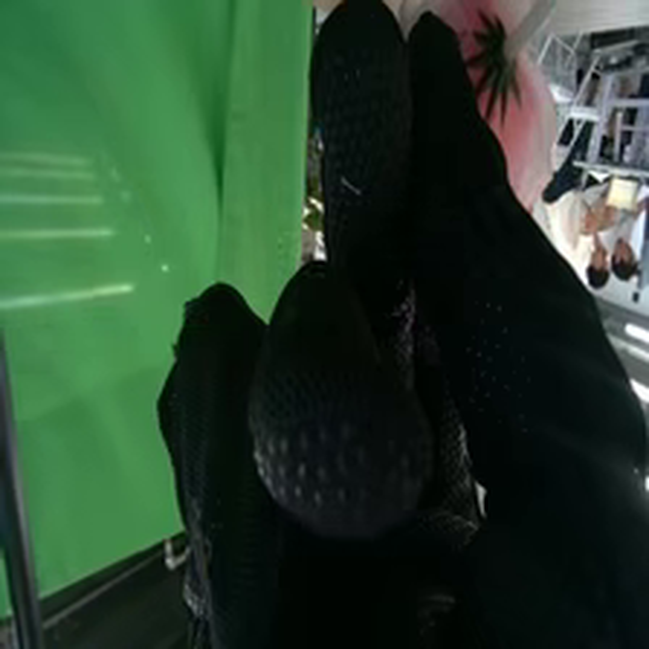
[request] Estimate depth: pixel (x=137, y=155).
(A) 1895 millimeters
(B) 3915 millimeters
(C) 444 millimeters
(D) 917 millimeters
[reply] (D)
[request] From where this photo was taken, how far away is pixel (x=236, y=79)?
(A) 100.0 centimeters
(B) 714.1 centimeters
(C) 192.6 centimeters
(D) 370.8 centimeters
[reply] (A)
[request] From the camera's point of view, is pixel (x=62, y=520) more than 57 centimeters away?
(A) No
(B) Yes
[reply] (B)
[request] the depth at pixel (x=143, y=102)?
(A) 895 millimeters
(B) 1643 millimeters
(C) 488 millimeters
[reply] (A)
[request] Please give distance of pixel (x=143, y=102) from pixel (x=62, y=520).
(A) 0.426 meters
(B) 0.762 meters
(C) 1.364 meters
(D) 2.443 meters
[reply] (B)
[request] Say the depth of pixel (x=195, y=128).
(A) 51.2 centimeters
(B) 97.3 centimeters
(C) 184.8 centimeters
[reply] (B)
